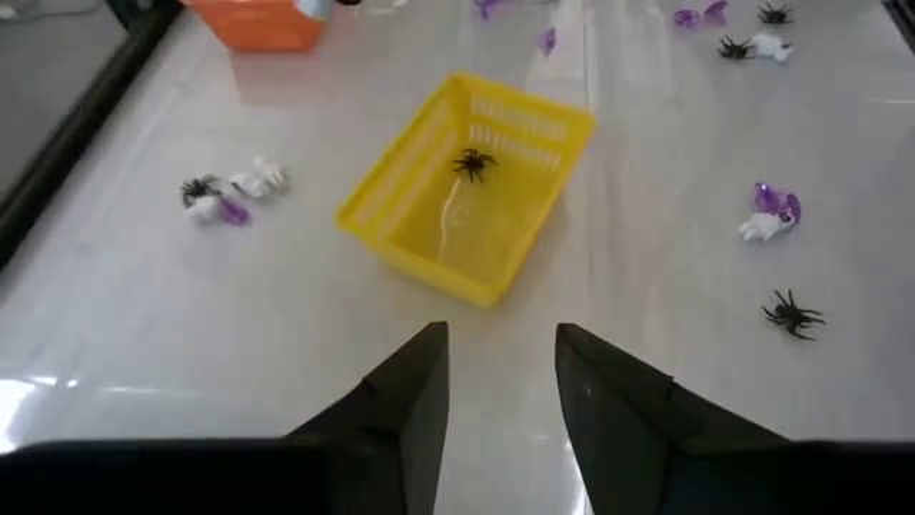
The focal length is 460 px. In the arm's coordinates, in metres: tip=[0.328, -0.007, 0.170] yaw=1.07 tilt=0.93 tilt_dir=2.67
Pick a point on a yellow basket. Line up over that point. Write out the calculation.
Yellow basket: at (449, 228)
Where the gripper would land: (496, 469)
Error right in the image ~ -0.027 m
Error up in the image ~ 0.160 m
Image right, in the arm's axes = (cos(yaw), sin(yaw)) = (cos(1.07), sin(1.07)) = (0.480, 0.877)
Image up, in the arm's axes = (-sin(yaw), cos(yaw)) = (-0.877, 0.480)
Move = error right * image right + error up * image up = -0.027 * (0.480, 0.877) + 0.160 * (-0.877, 0.480) = (-0.153, 0.053) m
Goal = tip + move = (0.328, -0.007) + (-0.153, 0.053) = (0.175, 0.046) m
Length of the move = sqrt((-0.153)**2 + 0.053**2) = 0.162 m
Lined up to begin with (within 0.02 m)? 0.162 >= 0.02, so no
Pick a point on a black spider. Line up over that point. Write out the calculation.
Black spider: at (789, 316)
Where the gripper would land: (496, 469)
Error right in the image ~ 0.188 m
Error up in the image ~ 0.086 m
Image right, in the arm's axes = (cos(yaw), sin(yaw)) = (cos(1.07), sin(1.07)) = (0.480, 0.877)
Image up, in the arm's axes = (-sin(yaw), cos(yaw)) = (-0.877, 0.480)
Move = error right * image right + error up * image up = 0.188 * (0.480, 0.877) + 0.086 * (-0.877, 0.480) = (0.015, 0.206) m
Goal = tip + move = (0.328, -0.007) + (0.015, 0.206) = (0.343, 0.199) m
Length of the move = sqrt(0.015**2 + 0.206**2) = 0.207 m
Lined up to begin with (within 0.02 m)? 0.207 >= 0.02, so no
